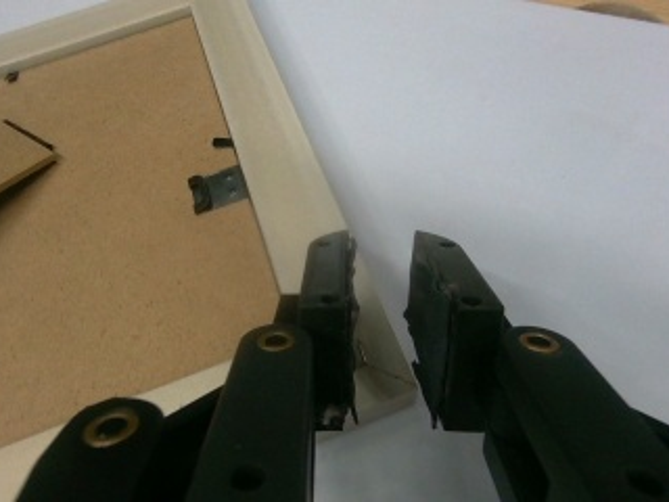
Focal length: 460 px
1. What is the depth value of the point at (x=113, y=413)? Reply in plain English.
From the viewpoint of this photo, the point at (x=113, y=413) is 2.4 in away.
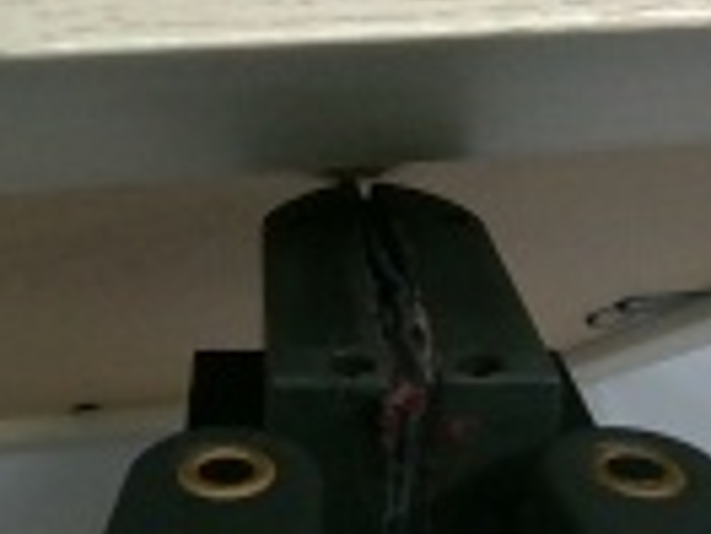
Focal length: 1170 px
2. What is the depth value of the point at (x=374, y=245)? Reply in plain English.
From the viewpoint of this photo, the point at (x=374, y=245) is 3.9 in away.
